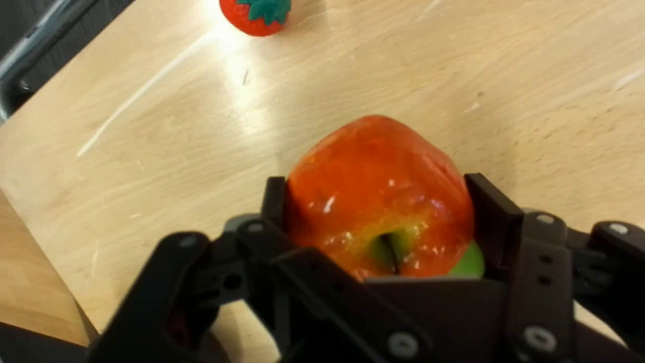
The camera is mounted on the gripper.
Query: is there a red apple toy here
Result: yes
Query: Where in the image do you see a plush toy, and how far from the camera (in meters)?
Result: No plush toy in view, so I can't say.
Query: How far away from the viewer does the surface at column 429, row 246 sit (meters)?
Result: 0.136 metres
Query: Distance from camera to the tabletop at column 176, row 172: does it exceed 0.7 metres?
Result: no
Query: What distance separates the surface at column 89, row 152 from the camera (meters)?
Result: 0.392 metres
